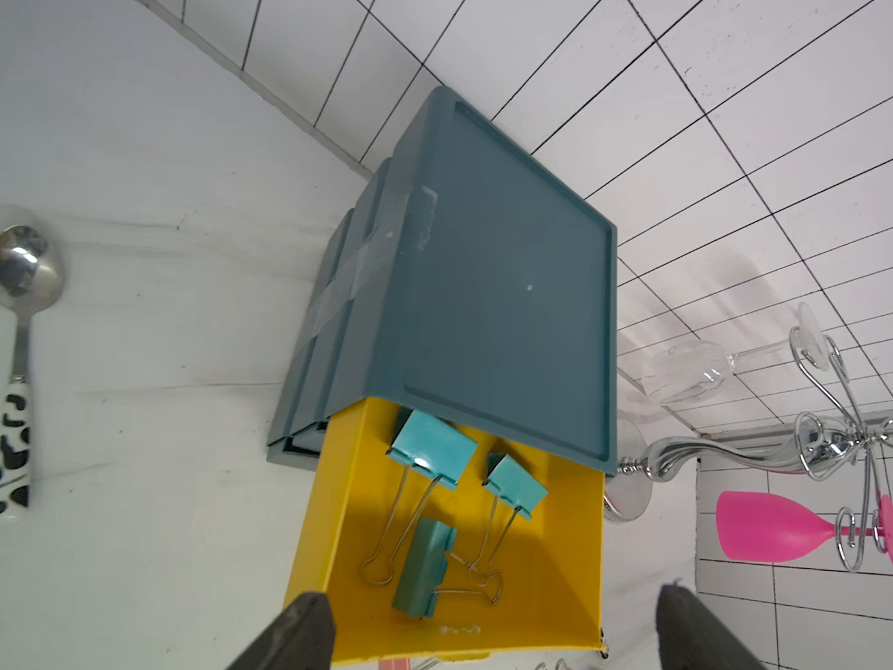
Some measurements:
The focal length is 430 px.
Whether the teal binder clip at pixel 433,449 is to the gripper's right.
no
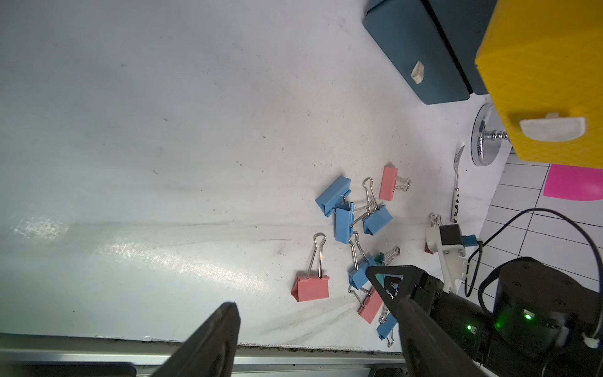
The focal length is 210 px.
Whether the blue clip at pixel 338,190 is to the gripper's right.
yes
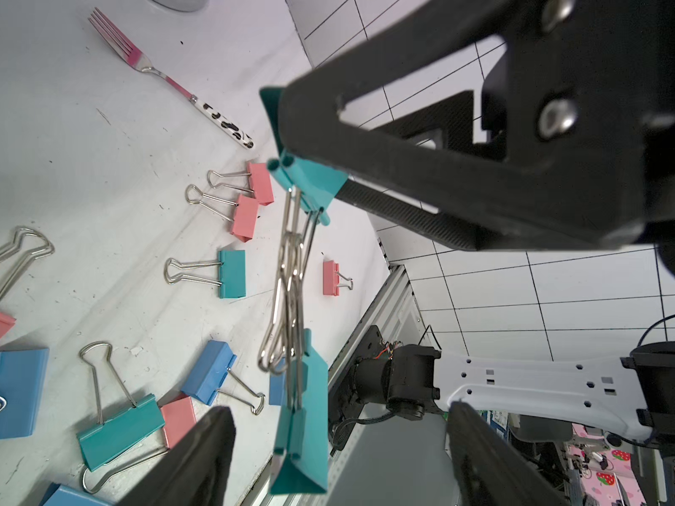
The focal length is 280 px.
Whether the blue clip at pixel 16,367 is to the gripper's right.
no
